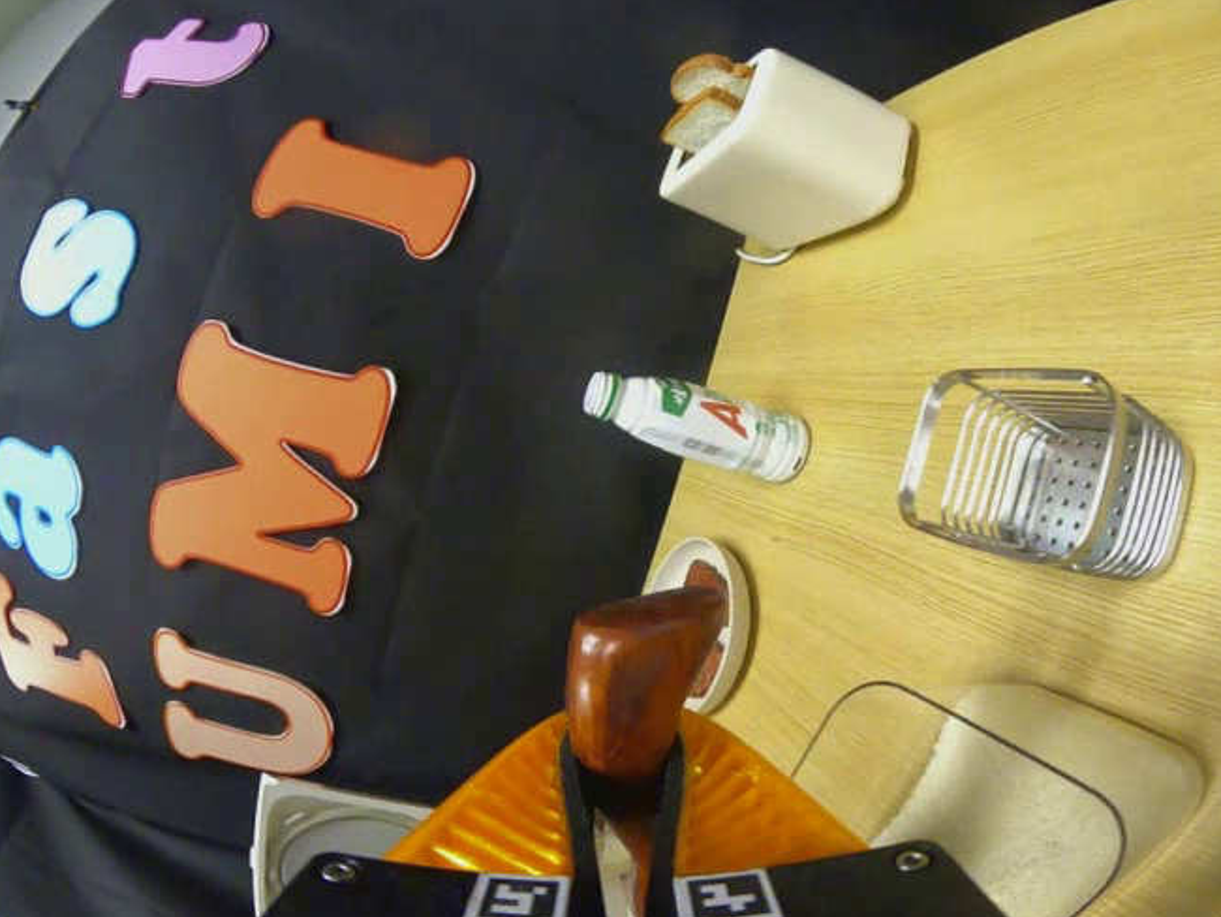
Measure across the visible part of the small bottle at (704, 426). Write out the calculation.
Actual size ≈ 18.2 cm
Opposite edges: (586, 387), (804, 459)
Apparent size = sqrt((804 - 586)^2 + (459 - 387)^2) = 230 px
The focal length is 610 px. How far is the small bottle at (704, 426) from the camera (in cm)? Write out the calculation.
Depth = focal length * actual size / apparent size = 610 * 18.2 / 230 = 48.3 cm
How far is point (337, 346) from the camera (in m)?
0.683
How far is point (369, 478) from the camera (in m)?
0.718
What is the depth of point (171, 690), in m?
0.685
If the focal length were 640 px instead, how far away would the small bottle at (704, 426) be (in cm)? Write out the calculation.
Depth = focal length * actual size / apparent size = 640 * 18.2 / 230 = 50.6 cm
